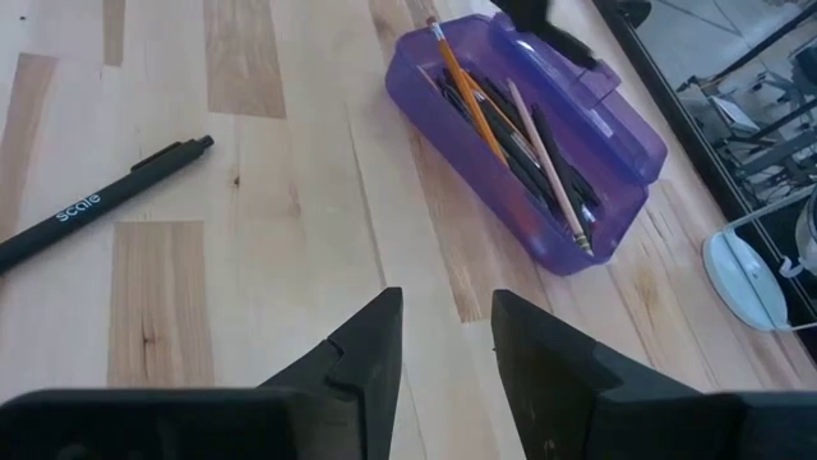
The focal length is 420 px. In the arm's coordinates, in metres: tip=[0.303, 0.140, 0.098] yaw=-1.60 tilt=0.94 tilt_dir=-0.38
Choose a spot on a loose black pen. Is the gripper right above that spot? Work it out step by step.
Loose black pen: pixel (96, 205)
Where the gripper would land: (326, 375)
Error right in the image ~ -0.117 m
Error up in the image ~ 0.066 m
Image right, in the arm's axes = (cos(yaw), sin(yaw)) = (cos(-1.60), sin(-1.60)) = (-0.029, -1.000)
Image up, in the arm's axes = (-sin(yaw), cos(yaw)) = (1.000, -0.029)
Move = error right * image right + error up * image up = -0.117 * (-0.029, -1.000) + 0.066 * (1.000, -0.029) = (0.069, 0.115) m
New position = tip + move = (0.303, 0.140) + (0.069, 0.115) = (0.372, 0.255) m
Distance to move = sqrt(0.069**2 + 0.115**2) = 0.134 m
Lined up (within 0.02 m)? 0.134 >= 0.02, so no
